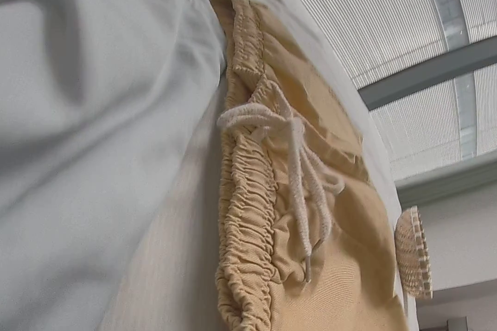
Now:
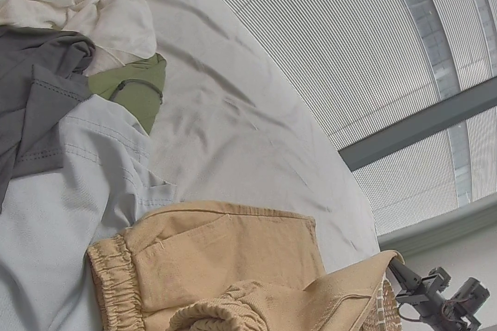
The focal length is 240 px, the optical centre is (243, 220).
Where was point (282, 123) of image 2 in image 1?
[314, 37]
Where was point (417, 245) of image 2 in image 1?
[423, 195]
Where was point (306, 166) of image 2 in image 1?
[338, 84]
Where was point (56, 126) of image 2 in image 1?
out of view
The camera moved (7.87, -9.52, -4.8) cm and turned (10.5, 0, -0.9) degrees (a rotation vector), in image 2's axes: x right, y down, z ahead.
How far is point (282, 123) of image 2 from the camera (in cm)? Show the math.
Same point in image 1: (314, 37)
Lens distortion: too large to triangulate
Depth by eye ~ 62.2 cm
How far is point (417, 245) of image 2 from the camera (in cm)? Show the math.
Same point in image 1: (423, 195)
Lens distortion: too large to triangulate
Depth by eye ~ 169.3 cm
